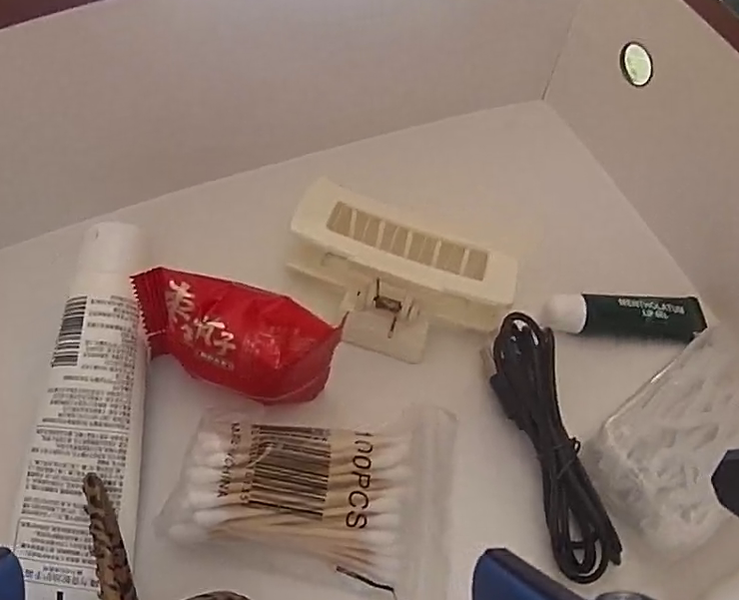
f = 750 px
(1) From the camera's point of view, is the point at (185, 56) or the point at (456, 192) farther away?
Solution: point at (456, 192)
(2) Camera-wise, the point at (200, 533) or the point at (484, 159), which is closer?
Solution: point at (200, 533)
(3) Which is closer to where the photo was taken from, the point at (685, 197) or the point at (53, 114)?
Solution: point at (53, 114)
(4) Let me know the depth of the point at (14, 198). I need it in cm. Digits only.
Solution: 26.4
